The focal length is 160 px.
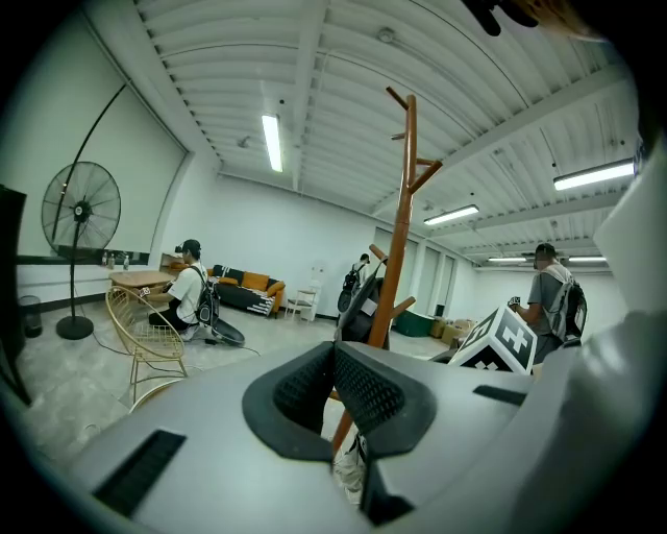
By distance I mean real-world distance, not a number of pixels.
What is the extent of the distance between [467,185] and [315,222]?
384.4 centimetres

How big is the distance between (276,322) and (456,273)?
6.778 metres

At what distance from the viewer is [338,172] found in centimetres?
336.6

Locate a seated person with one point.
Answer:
[188,292]

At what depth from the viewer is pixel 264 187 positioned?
415.7 cm

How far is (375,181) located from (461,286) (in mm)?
5660

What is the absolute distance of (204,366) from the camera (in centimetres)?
127.6

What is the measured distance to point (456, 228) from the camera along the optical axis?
4142mm

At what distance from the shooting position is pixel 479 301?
5.749m

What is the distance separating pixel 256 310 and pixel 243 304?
360 mm

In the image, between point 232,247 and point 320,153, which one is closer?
point 320,153

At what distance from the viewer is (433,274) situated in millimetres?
5528

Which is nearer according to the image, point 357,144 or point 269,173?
point 357,144

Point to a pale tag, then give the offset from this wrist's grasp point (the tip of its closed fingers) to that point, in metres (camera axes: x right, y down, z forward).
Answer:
(372,305), offset (0.098, 0.056, 0.318)

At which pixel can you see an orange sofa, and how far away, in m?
(247, 281), 3.895 m

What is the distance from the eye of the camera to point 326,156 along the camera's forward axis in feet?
9.447

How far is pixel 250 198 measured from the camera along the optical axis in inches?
160.45

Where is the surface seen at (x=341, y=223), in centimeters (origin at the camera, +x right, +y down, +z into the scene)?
(20.1, -127.7, 463.4)

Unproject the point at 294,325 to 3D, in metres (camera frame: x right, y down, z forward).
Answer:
(-0.902, 1.345, 3.348)
